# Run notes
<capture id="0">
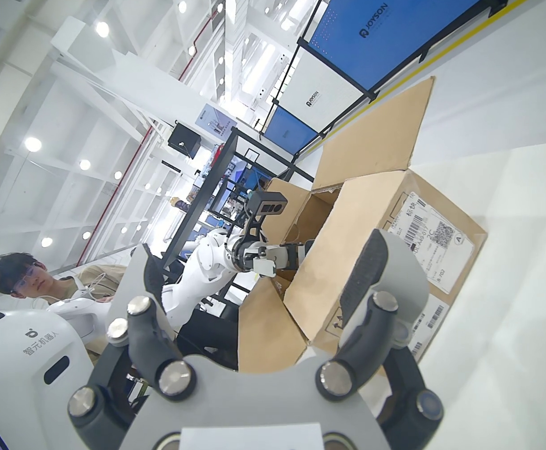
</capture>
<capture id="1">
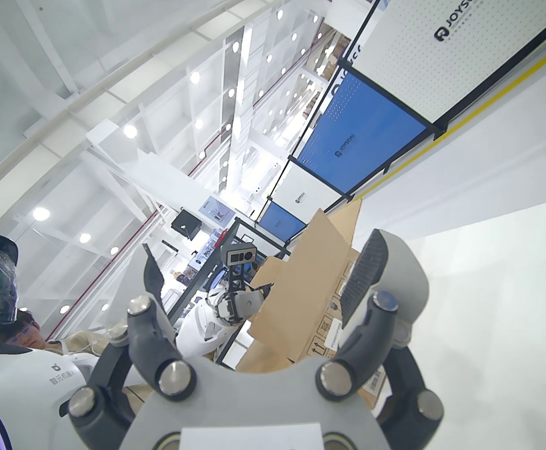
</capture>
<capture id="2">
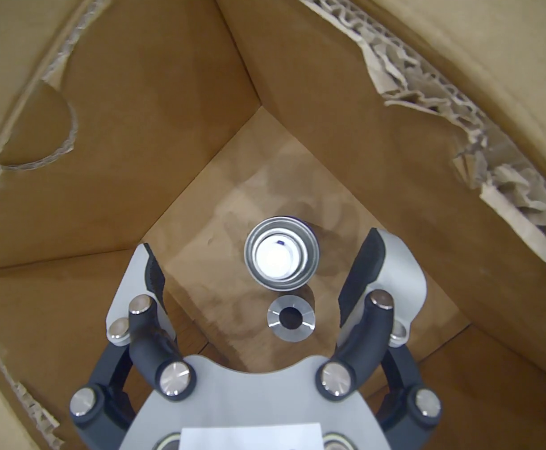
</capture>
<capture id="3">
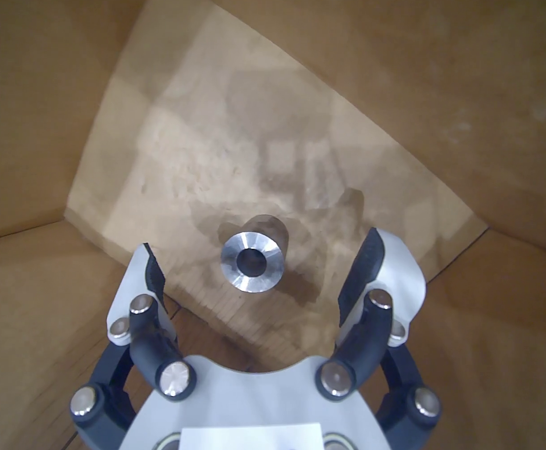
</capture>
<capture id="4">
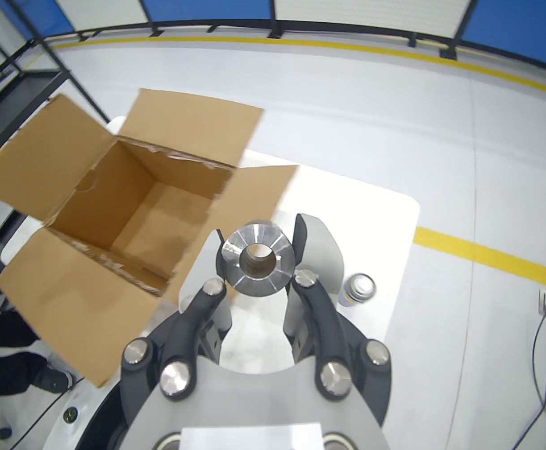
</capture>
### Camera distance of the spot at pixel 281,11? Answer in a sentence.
From the lens, the spot at pixel 281,11 is about 181.0 cm away.

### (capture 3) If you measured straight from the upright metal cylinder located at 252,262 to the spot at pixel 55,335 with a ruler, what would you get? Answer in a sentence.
Between the upright metal cylinder located at 252,262 and the spot at pixel 55,335, the distance is 15.1 cm.

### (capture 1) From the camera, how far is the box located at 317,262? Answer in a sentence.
The box located at 317,262 appears at a camera distance of 39.1 cm.

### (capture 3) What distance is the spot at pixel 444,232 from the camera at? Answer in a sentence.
The spot at pixel 444,232 has a depth from the camera of 16.2 cm.

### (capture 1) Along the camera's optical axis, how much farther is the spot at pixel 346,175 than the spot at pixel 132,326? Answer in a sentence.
The depth gap between the spot at pixel 132,326 and the farther spot at pixel 346,175 is 304.7 cm.

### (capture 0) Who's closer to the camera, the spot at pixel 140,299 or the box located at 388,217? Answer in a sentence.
Looking at the spot at pixel 140,299 and the box located at 388,217, the camera sits closer to the spot at pixel 140,299.

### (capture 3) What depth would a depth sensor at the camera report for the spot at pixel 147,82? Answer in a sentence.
The camera sees the spot at pixel 147,82 at a depth of 16.2 cm.

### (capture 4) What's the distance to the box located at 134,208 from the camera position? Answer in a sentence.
In camera coordinates, the box located at 134,208 has a depth of 53.7 cm.

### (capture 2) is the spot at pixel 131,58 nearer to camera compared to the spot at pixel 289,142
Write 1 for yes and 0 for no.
1

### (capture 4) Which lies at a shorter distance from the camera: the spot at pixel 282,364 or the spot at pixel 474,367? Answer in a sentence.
Comparing how far the spot at pixel 282,364 and the spot at pixel 474,367 are from the camera, the nearer is the spot at pixel 282,364.

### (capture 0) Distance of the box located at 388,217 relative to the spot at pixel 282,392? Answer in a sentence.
Measured in 3D, the distance from the spot at pixel 282,392 to the box located at 388,217 is 24.0 cm.

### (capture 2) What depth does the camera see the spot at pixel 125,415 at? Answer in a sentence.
The spot at pixel 125,415 appears at a camera distance of 6.5 cm.

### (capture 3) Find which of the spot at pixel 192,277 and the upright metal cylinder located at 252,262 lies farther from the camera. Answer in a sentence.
Given the spot at pixel 192,277 and the upright metal cylinder located at 252,262, the farther one from the lens is the spot at pixel 192,277.

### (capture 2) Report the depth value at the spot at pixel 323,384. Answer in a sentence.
Relative to the camera, the spot at pixel 323,384 sits at a depth of 5.4 cm.

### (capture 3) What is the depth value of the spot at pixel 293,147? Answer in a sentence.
From the lens, the spot at pixel 293,147 is about 16.1 cm away.

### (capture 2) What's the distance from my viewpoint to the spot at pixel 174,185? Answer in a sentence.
The photo places the spot at pixel 174,185 at a depth of 22.1 cm.

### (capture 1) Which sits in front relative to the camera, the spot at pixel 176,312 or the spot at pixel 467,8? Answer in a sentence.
When the spot at pixel 176,312 and the spot at pixel 467,8 are compared by distance to the camera, the closer is the spot at pixel 176,312.

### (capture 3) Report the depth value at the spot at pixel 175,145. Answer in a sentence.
Relative to the camera, the spot at pixel 175,145 sits at a depth of 17.2 cm.

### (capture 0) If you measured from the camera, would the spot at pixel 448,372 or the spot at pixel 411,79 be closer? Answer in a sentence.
Of the spot at pixel 448,372 and the spot at pixel 411,79, the camera is closer to the spot at pixel 448,372.

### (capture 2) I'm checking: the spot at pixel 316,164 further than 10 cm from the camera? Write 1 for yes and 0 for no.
1

